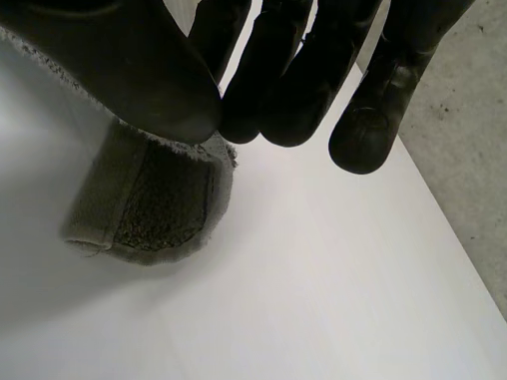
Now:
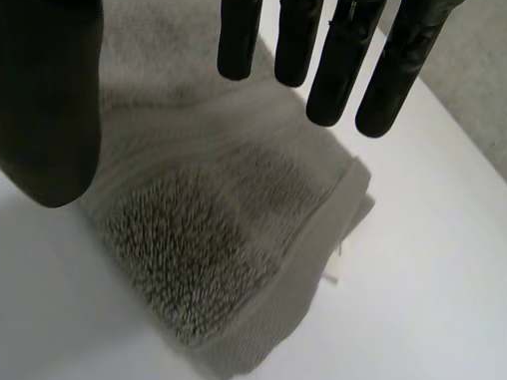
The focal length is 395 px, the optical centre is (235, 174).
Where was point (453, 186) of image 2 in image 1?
[433, 281]
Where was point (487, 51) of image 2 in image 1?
[479, 151]
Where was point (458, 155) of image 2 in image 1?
[440, 246]
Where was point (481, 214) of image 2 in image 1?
[455, 312]
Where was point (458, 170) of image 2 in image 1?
[439, 263]
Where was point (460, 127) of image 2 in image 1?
[444, 216]
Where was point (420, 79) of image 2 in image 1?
[414, 163]
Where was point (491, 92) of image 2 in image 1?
[478, 189]
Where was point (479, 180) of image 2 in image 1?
[456, 274]
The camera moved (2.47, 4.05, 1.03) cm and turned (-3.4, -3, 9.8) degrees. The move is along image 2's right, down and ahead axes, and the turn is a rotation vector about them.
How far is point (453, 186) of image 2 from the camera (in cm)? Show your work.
In image 1: (433, 281)
Lens distortion: small
Without the rotation = (433, 281) rotated by (3.4, 3, -9.8) degrees = (471, 222)
Shift in y = 222 − 186 = 36 px
Pixels from centre = 222 − 174 = 48 px
Depth = (focal length × move down − pixels from centre × move ahead) ÷ shift = (395 × 4.05 − 48 × 1.03) ÷ 36 = (1599.75 − 49.44) ÷ 36 = 1550.31 ÷ 36 = 43.1 cm
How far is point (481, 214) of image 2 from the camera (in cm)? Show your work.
In image 1: (455, 312)
Lens distortion: small
Without the rotation = (455, 312) rotated by (3.4, 3, -9.8) degrees = (498, 249)
Shift in y = 249 − 214 = 35 px
Pixels from centre = 249 − 174 = 75 px
Depth = (focal length × move down − pixels from centre × move ahead) ÷ shift = (395 × 4.05 − 75 × 1.03) ÷ 35 = (1599.75 − 77.25) ÷ 35 = 1522.5 ÷ 35 = 43.5 cm
